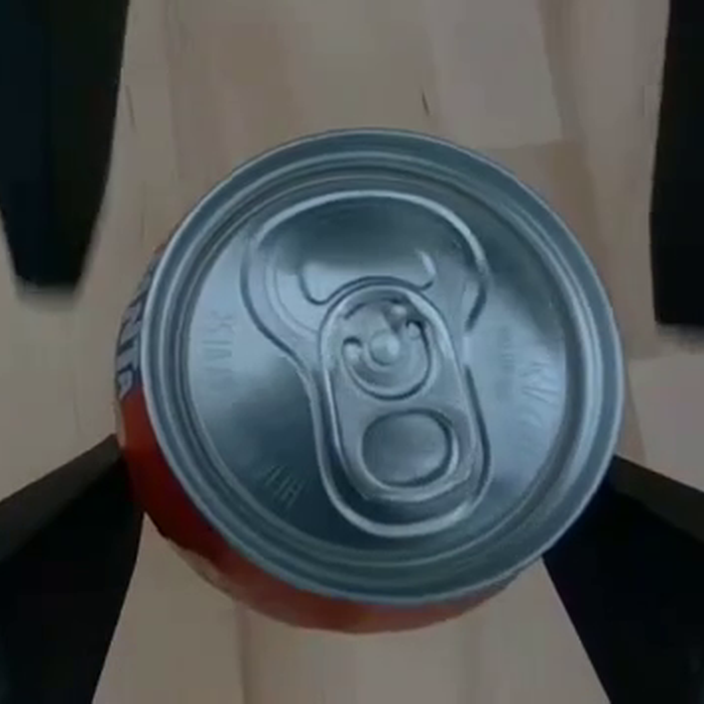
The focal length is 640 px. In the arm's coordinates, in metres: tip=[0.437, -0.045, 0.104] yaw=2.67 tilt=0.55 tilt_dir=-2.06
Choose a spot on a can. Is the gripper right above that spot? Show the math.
Can: at (371, 389)
Going straight down, the gripper lands at: (328, 465)
Error right in the image ≈ 0.001 m
Error up in the image ≈ 0.007 m
Image right, in the arm's axes = (cos(yaw), sin(yaw)) = (cos(2.67), sin(2.67)) = (-0.891, 0.454)
Image up, in the arm's axes = (-sin(yaw), cos(yaw)) = (-0.454, -0.891)
Move = error right × image right + error up × image up = 0.001 × (-0.891, 0.454) + 0.007 × (-0.454, -0.891) = (-0.004, -0.006) m
Target = tip + move = (0.437, -0.045) + (-0.004, -0.006) = (0.433, -0.051) m
Length of the move = √((-0.004)² + (-0.006)²) = 0.007 m
Lined up (within 0.02 m)? 0.007 < 0.02, so yes
